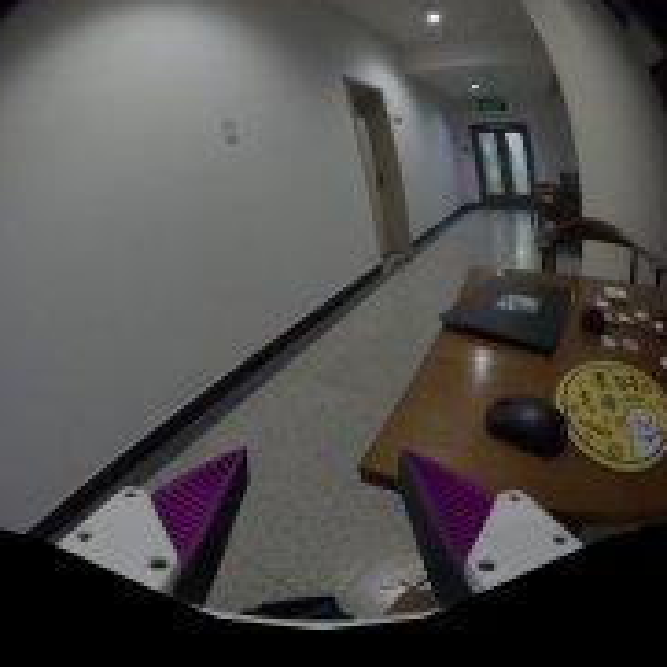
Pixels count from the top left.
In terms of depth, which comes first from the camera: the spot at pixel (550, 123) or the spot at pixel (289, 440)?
The spot at pixel (289, 440).
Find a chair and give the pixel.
(584, 222)
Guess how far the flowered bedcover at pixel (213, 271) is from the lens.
There isn't a flowered bedcover in this view.
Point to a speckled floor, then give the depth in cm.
(315, 388), 183 cm
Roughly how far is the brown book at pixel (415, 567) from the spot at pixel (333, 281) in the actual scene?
I'd need a view that shows the brown book, and this one doesn't.
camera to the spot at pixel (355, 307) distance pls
About 277 cm.
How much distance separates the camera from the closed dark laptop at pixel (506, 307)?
About 59 cm.
